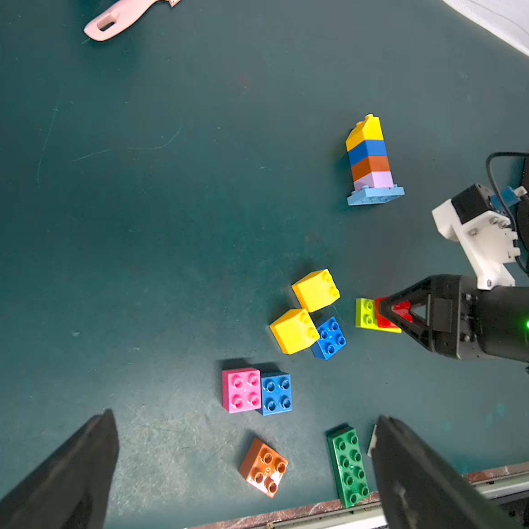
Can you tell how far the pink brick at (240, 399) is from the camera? 272 mm
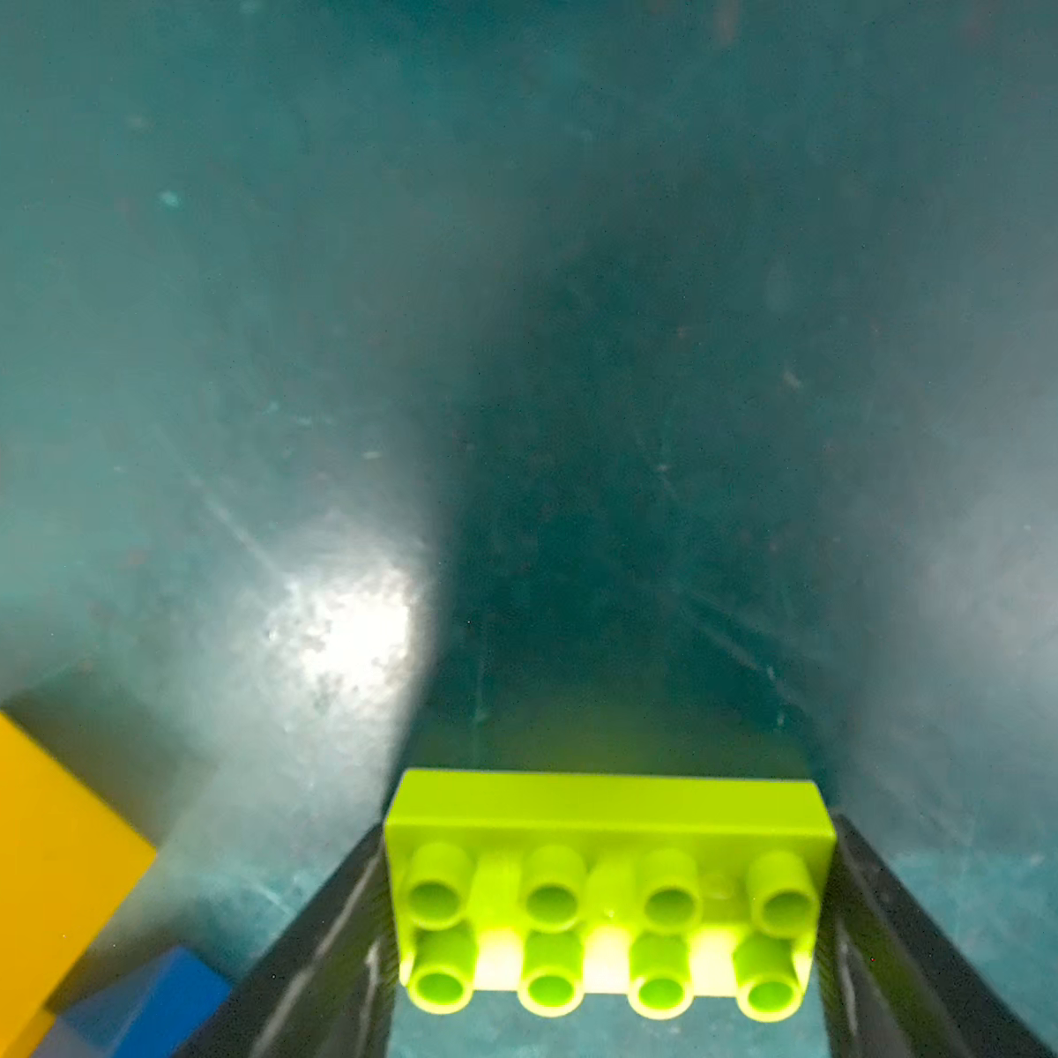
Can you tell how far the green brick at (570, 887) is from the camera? 77 mm
